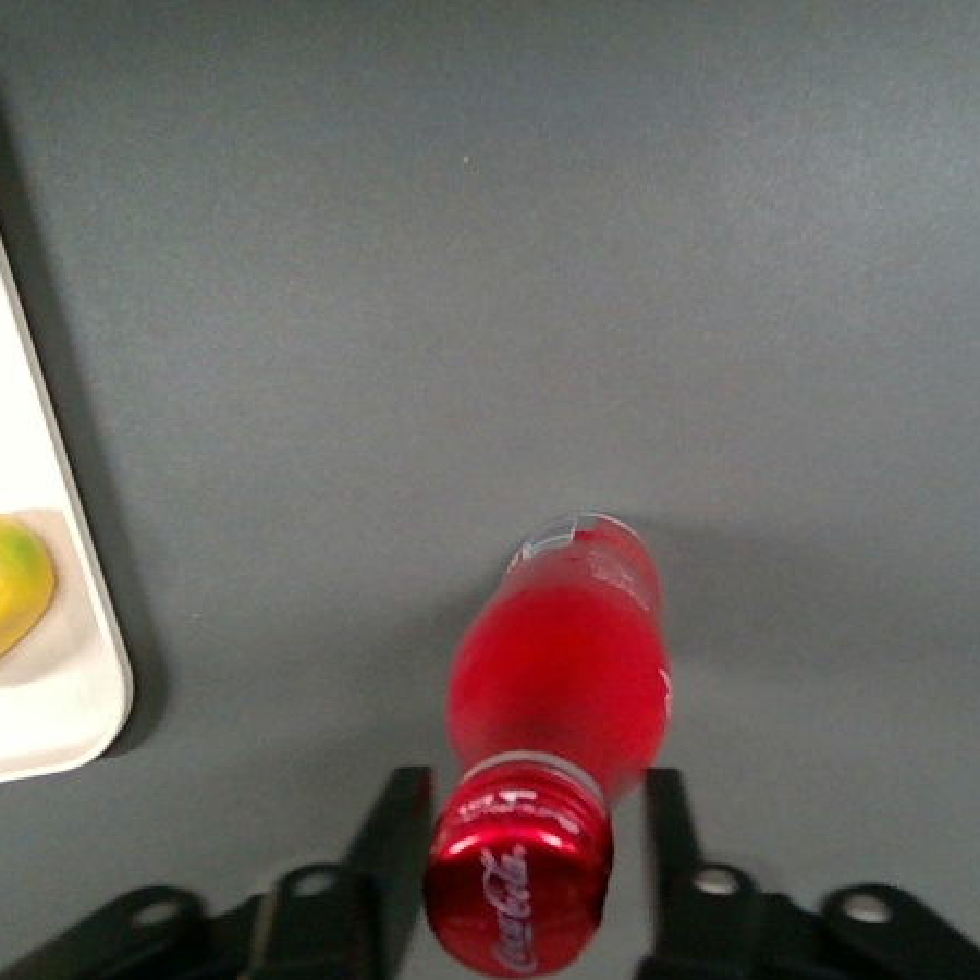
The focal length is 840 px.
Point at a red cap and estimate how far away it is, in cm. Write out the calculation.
Pixel: (517, 872)
Opposite edges: (493, 973), (546, 762)
Size in pixels = √((546 - 493)² + (973 - 762)²) = 218 px
Real size ≈ 3.1 cm
Depth = focal length × real size / size in pixels = 840 × 3.1 / 218 = 11.9 cm
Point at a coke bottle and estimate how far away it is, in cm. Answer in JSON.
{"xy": [560, 674], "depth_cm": 16.3}
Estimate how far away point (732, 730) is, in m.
0.298
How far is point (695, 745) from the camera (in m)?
0.300
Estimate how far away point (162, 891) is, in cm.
10.8
